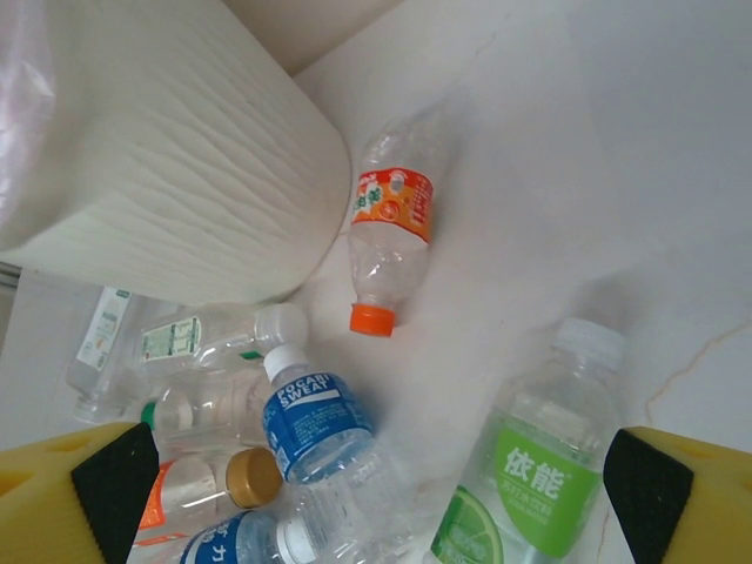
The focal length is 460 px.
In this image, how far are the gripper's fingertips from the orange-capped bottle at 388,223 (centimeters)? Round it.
22 centimetres
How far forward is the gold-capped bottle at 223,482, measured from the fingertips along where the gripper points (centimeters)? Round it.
16 centimetres
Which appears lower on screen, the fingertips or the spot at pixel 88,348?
The fingertips
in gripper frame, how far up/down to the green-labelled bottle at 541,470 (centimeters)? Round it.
10 centimetres down
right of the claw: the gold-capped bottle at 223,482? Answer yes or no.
No
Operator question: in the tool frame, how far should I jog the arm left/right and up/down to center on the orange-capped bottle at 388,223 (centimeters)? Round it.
1 centimetre right, 3 centimetres down
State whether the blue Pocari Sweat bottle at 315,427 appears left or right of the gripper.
Left
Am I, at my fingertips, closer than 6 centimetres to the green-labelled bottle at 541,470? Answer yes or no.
No
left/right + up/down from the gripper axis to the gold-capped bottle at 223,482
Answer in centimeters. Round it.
11 centimetres left, 21 centimetres down
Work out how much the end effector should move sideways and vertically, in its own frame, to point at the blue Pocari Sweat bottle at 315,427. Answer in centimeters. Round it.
4 centimetres left, 13 centimetres down
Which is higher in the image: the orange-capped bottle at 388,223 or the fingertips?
The orange-capped bottle at 388,223
